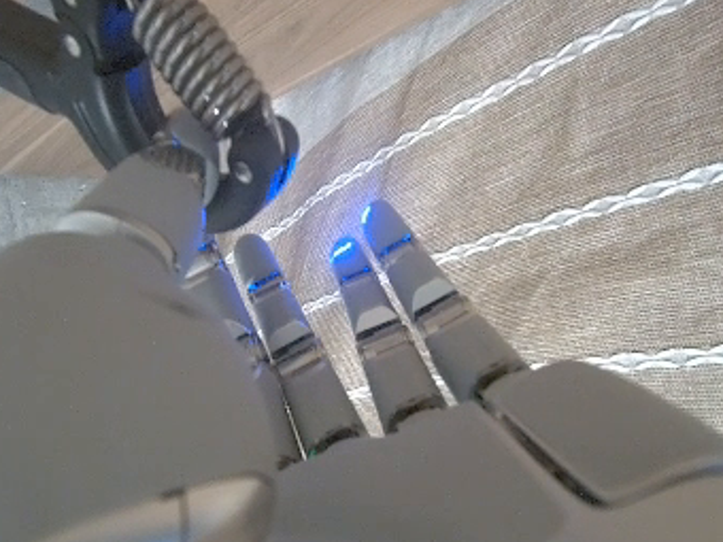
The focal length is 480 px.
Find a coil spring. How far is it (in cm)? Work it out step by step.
Position in the image: (198, 62)
Endpoints: (158, 67), (217, 22)
Size in pixels = √((217 - 158)² + (67 - 22)²) = 74 px
True size ≈ 1.5 cm
Depth = focal length · true size / size in pixels = 480 · 1.5 / 74 = 9.7 cm
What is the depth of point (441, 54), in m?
0.409
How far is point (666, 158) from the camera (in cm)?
31.4
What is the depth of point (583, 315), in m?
0.362
